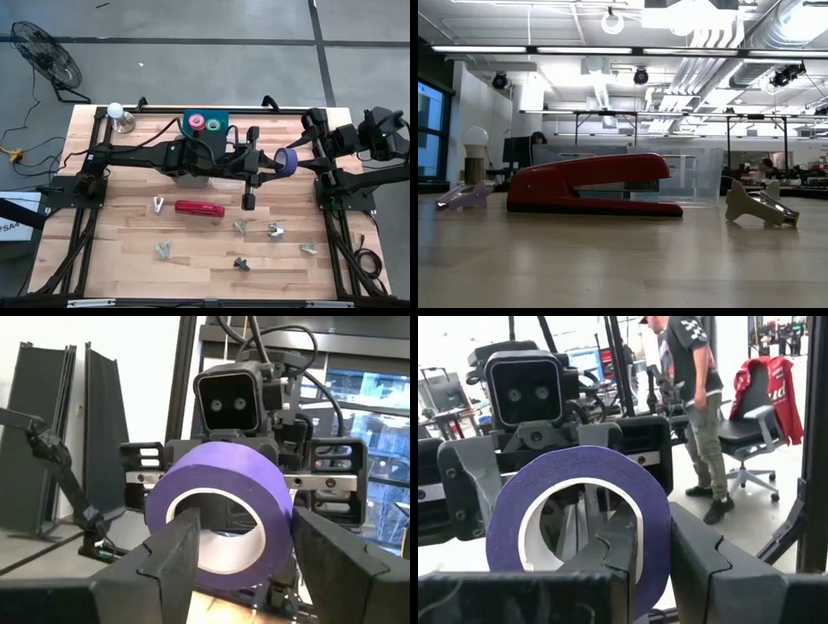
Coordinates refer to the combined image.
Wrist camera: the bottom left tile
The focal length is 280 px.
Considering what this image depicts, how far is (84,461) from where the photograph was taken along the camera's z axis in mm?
2808

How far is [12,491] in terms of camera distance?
2652 mm

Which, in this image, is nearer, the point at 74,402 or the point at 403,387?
the point at 74,402

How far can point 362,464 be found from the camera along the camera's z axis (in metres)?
0.172

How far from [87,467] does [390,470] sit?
353.2cm

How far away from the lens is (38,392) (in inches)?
104.21

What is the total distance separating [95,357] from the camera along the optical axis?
2.782m

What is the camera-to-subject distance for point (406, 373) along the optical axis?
3.078 metres

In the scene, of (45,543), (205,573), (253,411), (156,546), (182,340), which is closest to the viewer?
(156,546)

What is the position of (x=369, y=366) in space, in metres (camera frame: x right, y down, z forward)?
(1.991, -1.258, 3.186)

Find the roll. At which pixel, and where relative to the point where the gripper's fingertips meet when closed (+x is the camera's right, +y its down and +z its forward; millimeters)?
(227, 487), offset (-9, -12, -2)

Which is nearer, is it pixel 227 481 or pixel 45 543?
pixel 227 481

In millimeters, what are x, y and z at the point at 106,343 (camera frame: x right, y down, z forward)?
(-1077, -1394, 3103)

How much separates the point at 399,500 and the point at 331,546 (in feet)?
13.167

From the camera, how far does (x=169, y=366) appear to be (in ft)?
11.615

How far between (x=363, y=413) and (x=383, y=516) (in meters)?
1.339

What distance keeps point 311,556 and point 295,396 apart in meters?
0.206

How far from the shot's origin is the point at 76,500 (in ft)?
2.814
